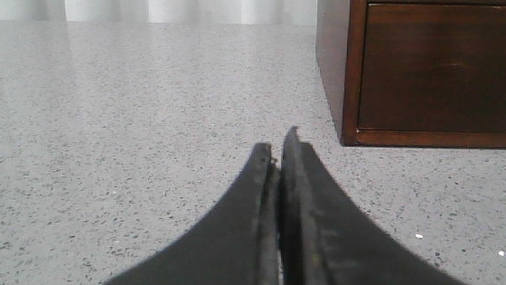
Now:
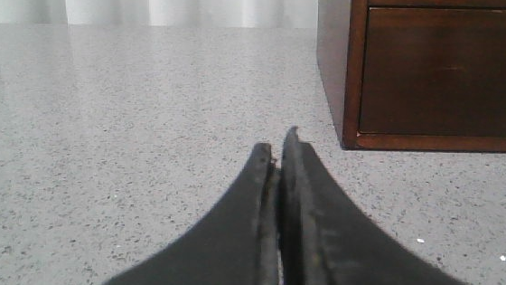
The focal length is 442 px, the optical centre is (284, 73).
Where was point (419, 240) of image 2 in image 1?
[418, 235]
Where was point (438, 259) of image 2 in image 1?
[437, 254]
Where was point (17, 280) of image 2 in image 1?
[16, 275]
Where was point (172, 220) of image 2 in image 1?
[171, 216]
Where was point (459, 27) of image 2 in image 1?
[458, 23]
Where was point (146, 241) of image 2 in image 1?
[145, 236]
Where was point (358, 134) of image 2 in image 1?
[357, 130]
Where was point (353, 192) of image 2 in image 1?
[352, 188]
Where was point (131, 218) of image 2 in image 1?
[130, 214]
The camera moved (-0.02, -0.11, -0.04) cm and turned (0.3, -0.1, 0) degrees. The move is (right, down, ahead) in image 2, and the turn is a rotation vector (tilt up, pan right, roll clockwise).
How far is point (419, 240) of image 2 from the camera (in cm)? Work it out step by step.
Same point in image 1: (418, 235)
Lens distortion: small
Corrected for the turn = (418, 235) rotated by (-0.3, 0.1, 0) degrees = (419, 238)
Parallax in y = 238 - 240 = -2 px, too small to triangulate
Estimated depth ~ 25.2 cm
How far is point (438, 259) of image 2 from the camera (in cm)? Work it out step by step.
Same point in image 1: (437, 254)
Lens distortion: small
Corrected for the turn = (437, 254) rotated by (-0.3, 0.1, 0) degrees = (438, 257)
Parallax in y = 257 - 259 = -2 px, too small to triangulate
Estimated depth ~ 23.9 cm
